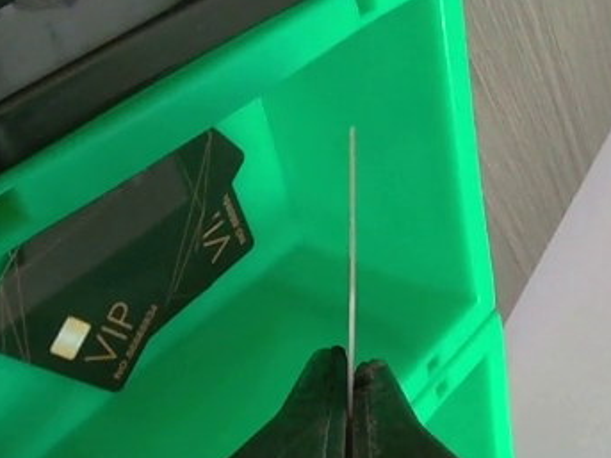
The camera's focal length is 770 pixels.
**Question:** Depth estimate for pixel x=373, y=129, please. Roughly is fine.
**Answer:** 9 inches

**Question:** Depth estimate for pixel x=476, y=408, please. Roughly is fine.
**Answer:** 10 inches

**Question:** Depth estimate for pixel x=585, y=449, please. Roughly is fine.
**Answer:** 15 inches

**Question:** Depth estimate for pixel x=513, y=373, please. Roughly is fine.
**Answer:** 17 inches

